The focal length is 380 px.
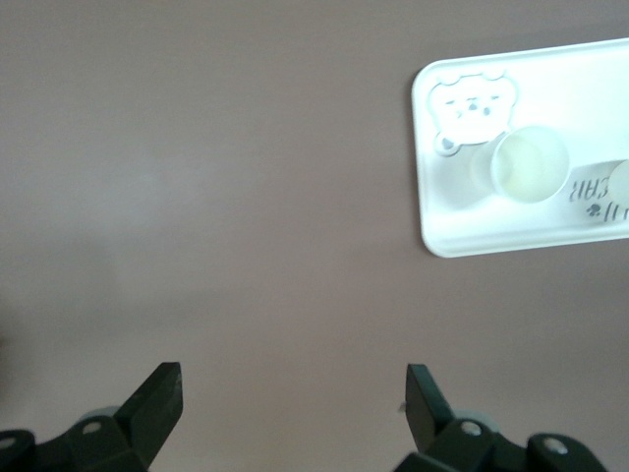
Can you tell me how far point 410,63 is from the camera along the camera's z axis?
42.7 centimetres

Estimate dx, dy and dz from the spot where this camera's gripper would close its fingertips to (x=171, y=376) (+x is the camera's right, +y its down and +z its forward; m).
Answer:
(-0.044, -0.012, -0.023)

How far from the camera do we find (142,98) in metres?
0.436

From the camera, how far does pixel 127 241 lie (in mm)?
463

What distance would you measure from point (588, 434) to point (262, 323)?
450 millimetres

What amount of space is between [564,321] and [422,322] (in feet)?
0.586

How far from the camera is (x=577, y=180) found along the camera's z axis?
0.445m

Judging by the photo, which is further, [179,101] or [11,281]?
[11,281]

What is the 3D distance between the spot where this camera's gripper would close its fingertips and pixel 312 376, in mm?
343

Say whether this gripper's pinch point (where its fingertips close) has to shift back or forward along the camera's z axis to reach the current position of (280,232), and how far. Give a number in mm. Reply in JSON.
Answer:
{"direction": "forward", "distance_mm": 295}

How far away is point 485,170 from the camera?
0.417m

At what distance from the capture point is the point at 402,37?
423 millimetres

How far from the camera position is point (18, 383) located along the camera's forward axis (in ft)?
1.628

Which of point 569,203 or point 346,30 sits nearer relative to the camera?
point 346,30

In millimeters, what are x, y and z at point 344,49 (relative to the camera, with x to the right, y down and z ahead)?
(30, -214, 425)

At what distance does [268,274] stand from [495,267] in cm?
27.7

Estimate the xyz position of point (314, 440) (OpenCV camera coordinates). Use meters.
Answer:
(-0.004, 0.265, 0.503)

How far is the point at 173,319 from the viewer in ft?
1.571

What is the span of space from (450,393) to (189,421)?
34.5cm

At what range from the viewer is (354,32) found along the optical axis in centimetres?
42.3

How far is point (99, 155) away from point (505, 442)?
0.487m

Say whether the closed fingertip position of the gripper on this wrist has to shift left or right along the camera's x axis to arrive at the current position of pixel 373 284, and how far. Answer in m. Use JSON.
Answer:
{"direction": "right", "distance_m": 0.079}

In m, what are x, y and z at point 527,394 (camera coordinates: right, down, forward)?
(0.271, 0.200, 0.489)

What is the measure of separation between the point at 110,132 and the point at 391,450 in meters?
0.534

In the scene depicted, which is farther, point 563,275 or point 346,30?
point 563,275
